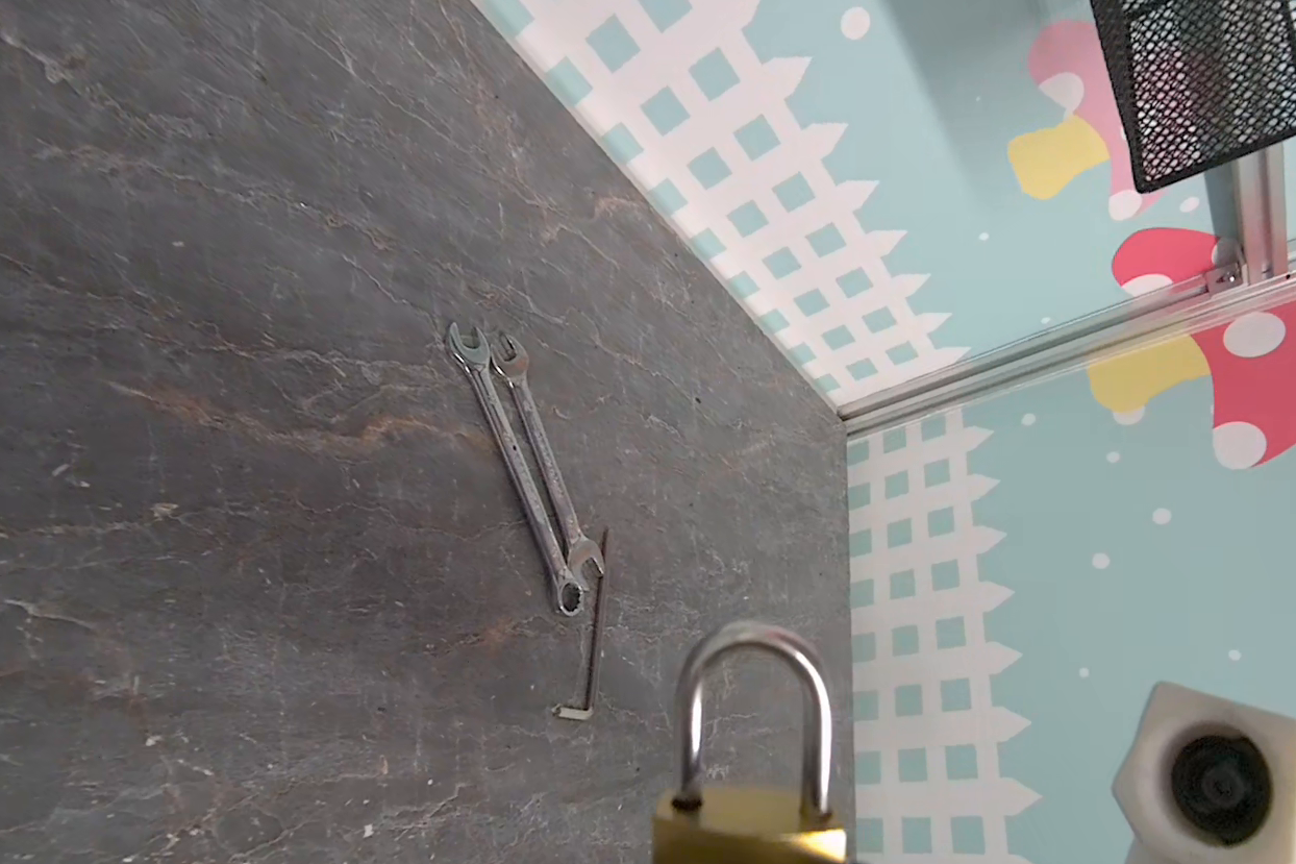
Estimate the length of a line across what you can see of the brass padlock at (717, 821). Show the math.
Actual span ≈ 2.3 cm
Edge pixels: (654, 821), (833, 821)
Span in the image = 833 - 654 = 179 px
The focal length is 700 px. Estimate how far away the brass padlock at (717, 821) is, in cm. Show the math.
Depth = focal length × actual span / span in the image = 700 × 2.3 / 179 = 9.0 cm
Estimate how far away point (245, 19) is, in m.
0.331
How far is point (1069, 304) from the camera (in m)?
0.728
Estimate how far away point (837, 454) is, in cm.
80.5
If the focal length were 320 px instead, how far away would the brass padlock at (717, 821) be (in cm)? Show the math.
Depth = focal length × actual span / span in the image = 320 × 2.3 / 179 = 4.1 cm
